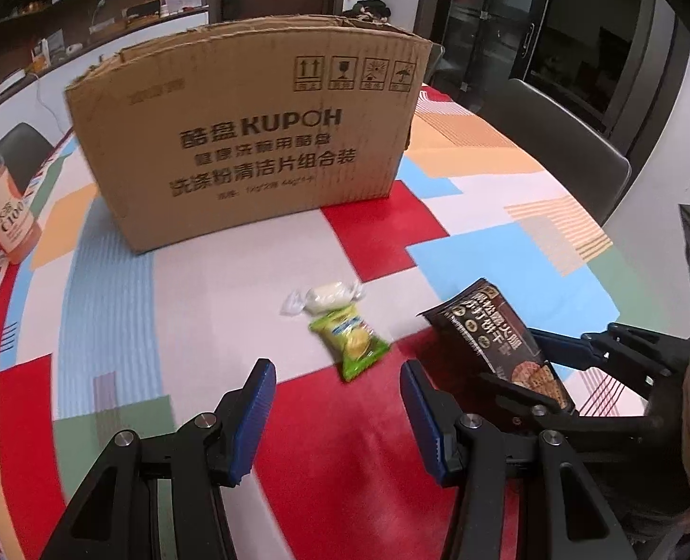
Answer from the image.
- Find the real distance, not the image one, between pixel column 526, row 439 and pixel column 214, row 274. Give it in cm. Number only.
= 20
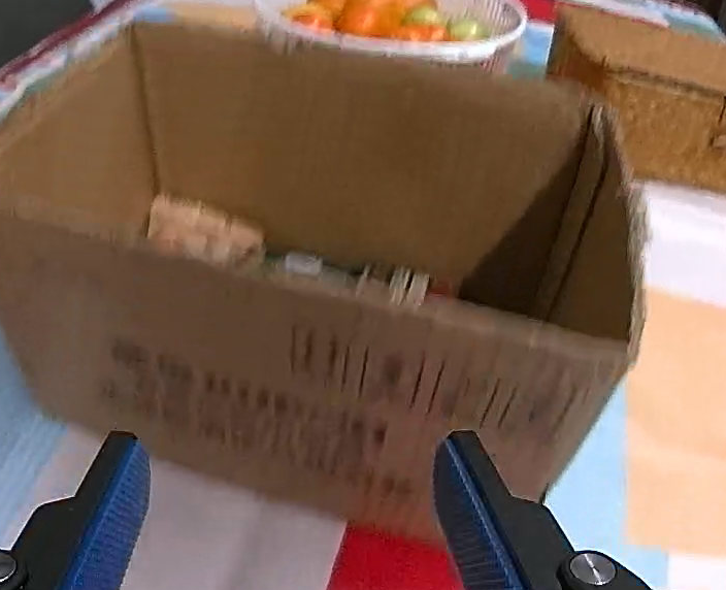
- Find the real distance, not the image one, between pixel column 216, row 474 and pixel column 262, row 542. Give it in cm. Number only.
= 4
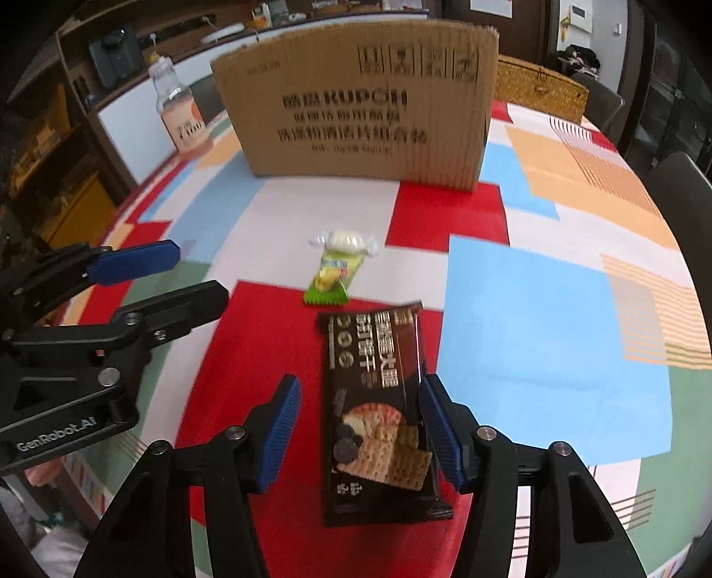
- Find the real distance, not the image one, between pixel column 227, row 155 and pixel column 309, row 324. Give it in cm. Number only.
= 32
